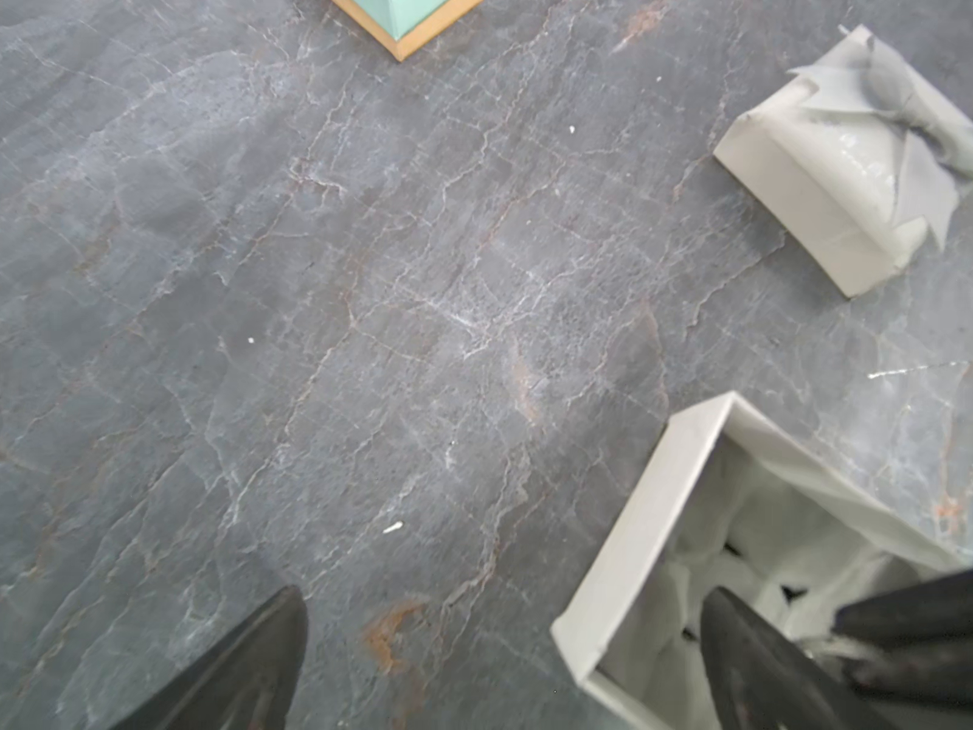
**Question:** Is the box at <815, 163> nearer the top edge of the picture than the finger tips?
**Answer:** Yes

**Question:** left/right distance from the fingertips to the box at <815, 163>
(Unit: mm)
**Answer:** Right 107 millimetres

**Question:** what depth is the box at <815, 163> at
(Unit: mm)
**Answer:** 141 millimetres

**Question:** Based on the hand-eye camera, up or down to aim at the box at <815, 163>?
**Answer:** Up

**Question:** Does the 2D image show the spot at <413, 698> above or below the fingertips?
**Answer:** Below

